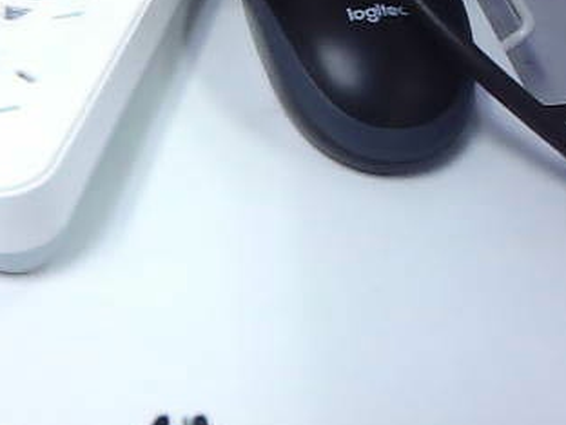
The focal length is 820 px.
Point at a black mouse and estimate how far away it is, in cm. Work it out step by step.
Pixel: (372, 89)
Opposite edges: (284, 104), (403, 4)
Size in pixels = √((403 − 284)² + (104 − 4)²) = 155 px
Physical size ≈ 4.2 cm
Depth = focal length × physical size ÷ size in pixels = 820 × 4.2 ÷ 155 = 22.2 cm
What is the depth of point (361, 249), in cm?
19.8
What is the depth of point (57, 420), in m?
0.159
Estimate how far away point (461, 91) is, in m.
0.221
